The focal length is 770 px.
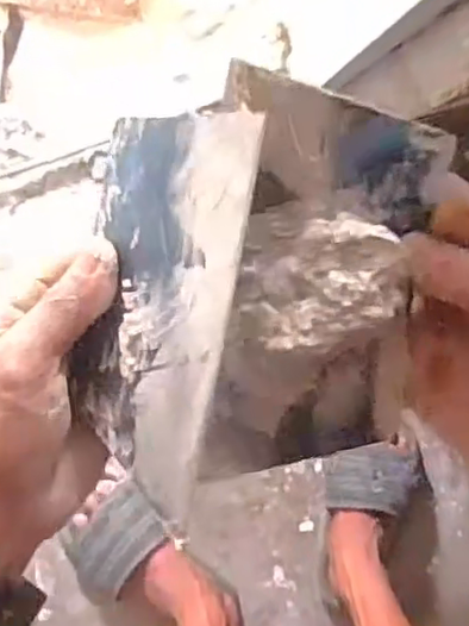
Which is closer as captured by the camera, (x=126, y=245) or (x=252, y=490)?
(x=126, y=245)

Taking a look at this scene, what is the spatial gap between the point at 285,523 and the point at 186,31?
0.772 meters

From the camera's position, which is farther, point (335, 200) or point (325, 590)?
point (325, 590)

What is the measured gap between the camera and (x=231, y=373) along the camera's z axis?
277 mm

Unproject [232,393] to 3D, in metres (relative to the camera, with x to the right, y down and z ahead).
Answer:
(-0.001, 0.029, 0.278)

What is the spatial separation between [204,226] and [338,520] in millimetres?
784

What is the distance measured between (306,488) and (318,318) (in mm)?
801

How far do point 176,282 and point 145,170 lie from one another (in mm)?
49

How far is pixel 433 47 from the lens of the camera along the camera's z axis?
54.6cm

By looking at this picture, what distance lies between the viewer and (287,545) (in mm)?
1046

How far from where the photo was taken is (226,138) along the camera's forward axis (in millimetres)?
242

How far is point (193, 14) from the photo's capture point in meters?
1.236

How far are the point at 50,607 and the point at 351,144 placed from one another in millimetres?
943

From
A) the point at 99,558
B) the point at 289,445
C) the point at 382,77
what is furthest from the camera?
the point at 99,558

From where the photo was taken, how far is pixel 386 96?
2.134 ft

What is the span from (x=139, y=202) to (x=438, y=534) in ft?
2.922

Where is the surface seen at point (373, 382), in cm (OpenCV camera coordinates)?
(5.5, 2.8, 31.1)

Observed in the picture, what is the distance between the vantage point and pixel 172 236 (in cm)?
27.5

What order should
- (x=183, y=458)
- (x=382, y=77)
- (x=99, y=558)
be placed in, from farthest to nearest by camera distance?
1. (x=99, y=558)
2. (x=382, y=77)
3. (x=183, y=458)

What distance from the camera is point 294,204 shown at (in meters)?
0.273

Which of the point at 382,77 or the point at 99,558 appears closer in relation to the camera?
the point at 382,77

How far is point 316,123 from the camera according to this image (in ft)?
0.867

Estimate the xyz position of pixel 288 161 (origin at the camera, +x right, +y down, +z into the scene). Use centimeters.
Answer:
(1.9, -5.2, 26.4)
